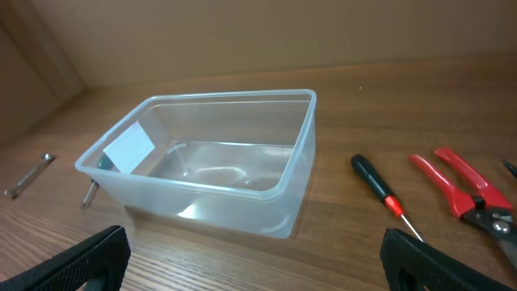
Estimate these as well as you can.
Prompt: If the pliers at (483, 210) is the target, is a rightward correction in the camera view the wrong move?
Response: no

Prompt: On a slide of this picture viewed from its printed side, which way from the pliers at (483, 210) is the black-and-red screwdriver at (365, 170), left or right?
Response: left

Prompt: To shove the black-and-red screwdriver at (365, 170) toward the middle of the image, which side of it do you press on, right or left?
Response: right

